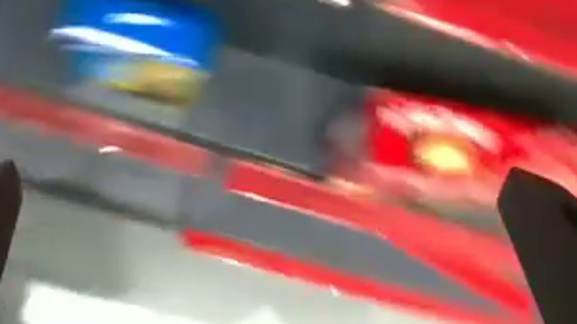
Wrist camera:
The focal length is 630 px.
Prompt: Tell me how far into the scene the spot at (133,152) sits, measured from the camera. (in centimetres)
Response: 24 cm.

Prompt: closer one? the spot at (530,213) / the spot at (62,175)
Response: The spot at (530,213) is nearer the lens.

Prompt: dist the spot at (92,154) to the spot at (161,158), in centimetres?
Response: About 3 cm.

